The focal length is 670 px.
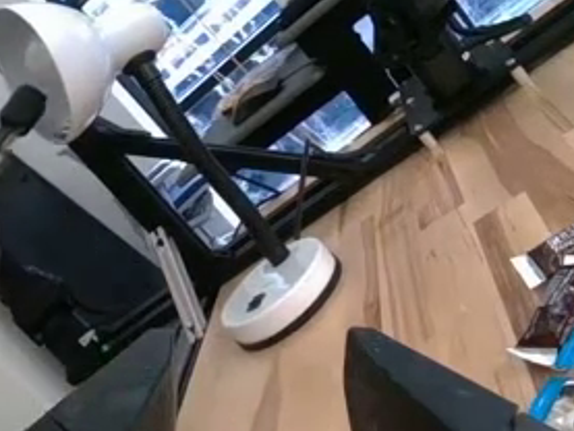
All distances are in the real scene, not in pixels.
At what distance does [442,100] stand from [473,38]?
7.2 centimetres

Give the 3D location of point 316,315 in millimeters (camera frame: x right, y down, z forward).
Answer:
(23, 89, 600)

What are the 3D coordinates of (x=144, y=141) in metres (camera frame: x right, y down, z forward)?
(-0.170, -0.086, 0.791)

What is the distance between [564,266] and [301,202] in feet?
1.350

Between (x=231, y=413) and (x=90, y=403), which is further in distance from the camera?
(x=231, y=413)

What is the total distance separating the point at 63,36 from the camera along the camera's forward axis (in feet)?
1.782

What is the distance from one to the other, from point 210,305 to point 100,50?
14.10 inches

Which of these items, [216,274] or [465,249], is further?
[216,274]

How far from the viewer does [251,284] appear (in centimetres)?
69.6

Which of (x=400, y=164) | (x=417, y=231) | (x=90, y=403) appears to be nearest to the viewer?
(x=90, y=403)

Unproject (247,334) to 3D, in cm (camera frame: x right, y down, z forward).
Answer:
(-3.9, 11.2, 63.4)

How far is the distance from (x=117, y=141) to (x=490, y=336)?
0.510 metres

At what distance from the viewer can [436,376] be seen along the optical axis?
89 mm

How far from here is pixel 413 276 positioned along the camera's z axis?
1.776 feet

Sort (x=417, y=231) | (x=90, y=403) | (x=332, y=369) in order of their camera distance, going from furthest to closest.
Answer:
1. (x=417, y=231)
2. (x=332, y=369)
3. (x=90, y=403)

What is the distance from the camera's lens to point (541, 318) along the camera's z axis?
0.388 metres

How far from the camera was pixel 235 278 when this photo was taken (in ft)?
2.723

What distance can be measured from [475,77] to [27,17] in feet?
1.462

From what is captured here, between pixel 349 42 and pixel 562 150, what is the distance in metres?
0.694

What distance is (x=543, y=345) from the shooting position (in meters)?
0.371

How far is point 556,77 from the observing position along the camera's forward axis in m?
0.661

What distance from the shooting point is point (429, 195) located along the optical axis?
2.107ft

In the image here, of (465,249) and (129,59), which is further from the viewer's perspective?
(129,59)
